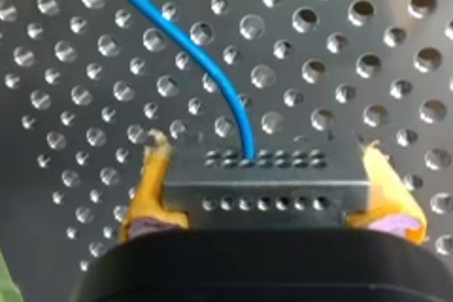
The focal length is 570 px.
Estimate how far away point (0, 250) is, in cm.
29.1
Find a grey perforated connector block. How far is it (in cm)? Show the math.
Position in the image: (289, 189)
Opposite edges: (165, 184), (369, 184)
Apparent span = 369 − 165 = 204 px
Actual span ≈ 4.0 cm
Depth = focal length × actual span ÷ apparent span = 570 × 4.0 ÷ 204 = 11.2 cm
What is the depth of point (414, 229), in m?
0.116
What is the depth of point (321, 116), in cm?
21.9
